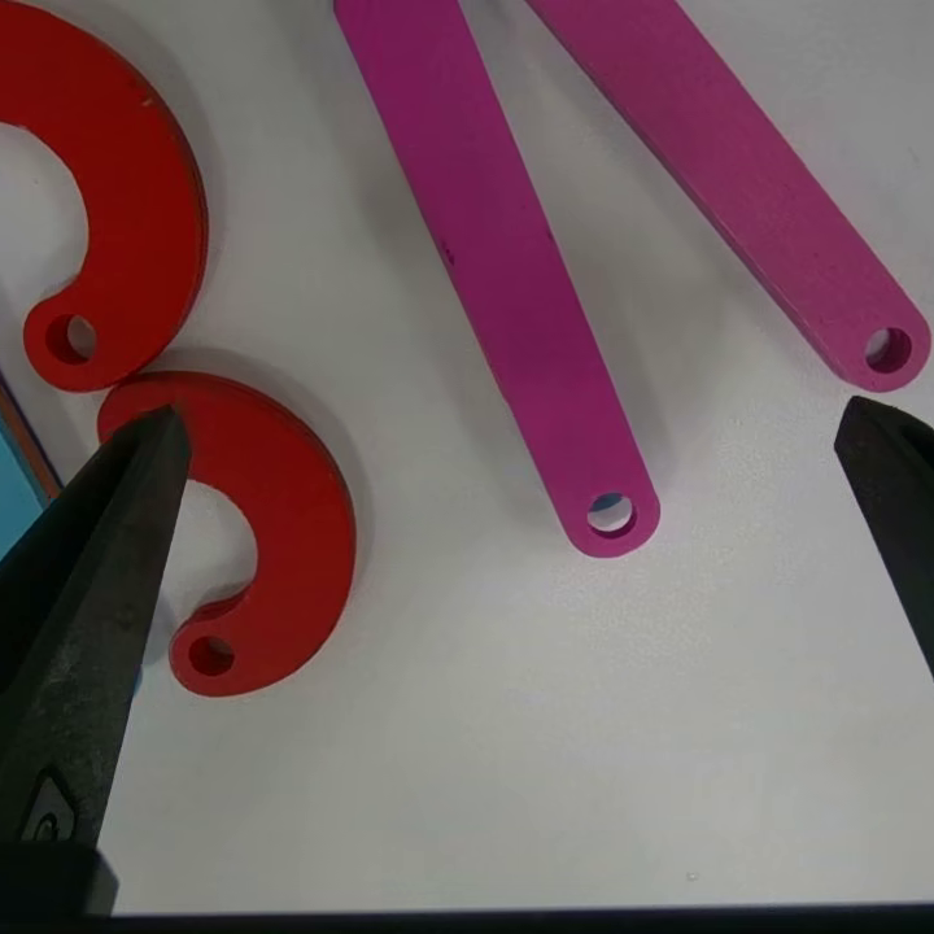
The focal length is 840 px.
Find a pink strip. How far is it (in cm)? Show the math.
Location: (641, 49)
Edges: (699, 208), (783, 138)
Size in the image = √((783 − 699)² + (208 − 138)²) = 109 px
Actual size ≈ 1.9 cm
Distance = focal length × actual size ÷ size in the image = 840 × 1.9 ÷ 109 = 14.6 cm
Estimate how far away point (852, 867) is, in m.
0.209
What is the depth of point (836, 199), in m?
0.160
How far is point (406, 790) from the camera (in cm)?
20.0
